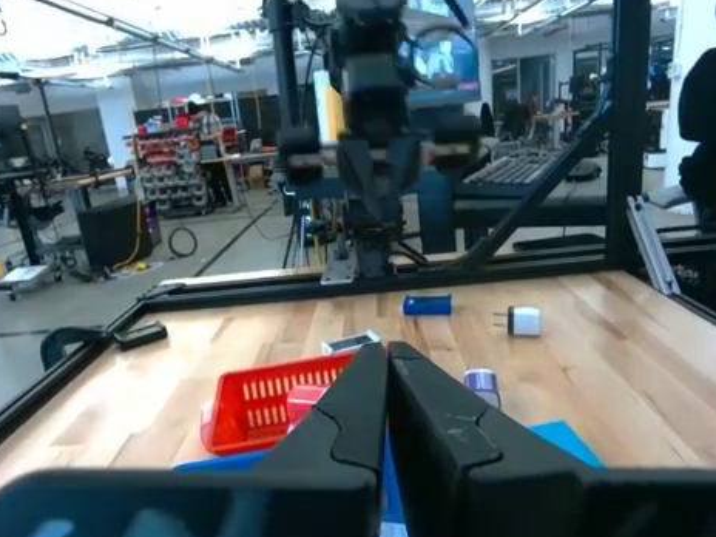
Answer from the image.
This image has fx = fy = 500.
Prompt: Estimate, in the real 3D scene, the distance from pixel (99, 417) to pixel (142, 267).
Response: It's about 376.6 centimeters.

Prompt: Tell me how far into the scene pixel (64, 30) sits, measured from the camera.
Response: 440.1 centimeters, roughly.

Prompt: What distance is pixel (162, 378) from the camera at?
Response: 55.1 centimeters.

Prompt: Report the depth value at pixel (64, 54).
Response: Looks like 446.5 centimeters.

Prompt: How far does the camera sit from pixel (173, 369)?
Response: About 57.4 centimeters from the camera.

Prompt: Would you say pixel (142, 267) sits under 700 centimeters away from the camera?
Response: Yep

